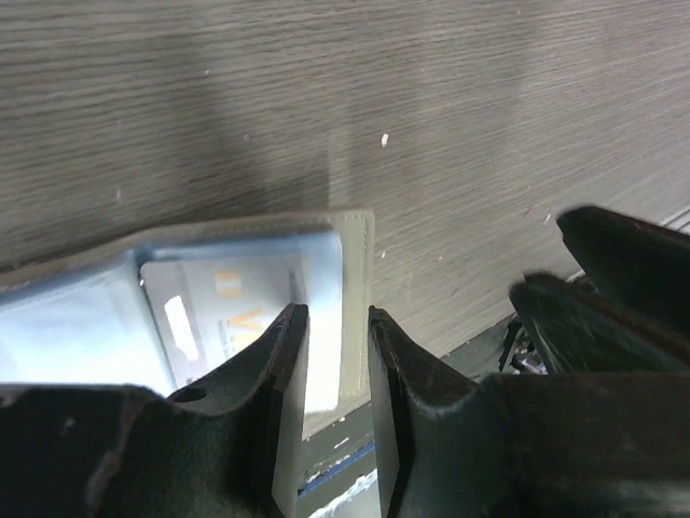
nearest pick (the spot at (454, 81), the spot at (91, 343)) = spot at (91, 343)
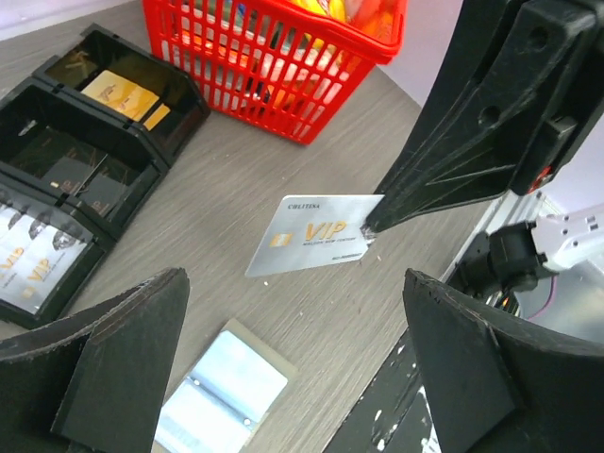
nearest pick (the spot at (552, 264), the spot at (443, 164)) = spot at (443, 164)
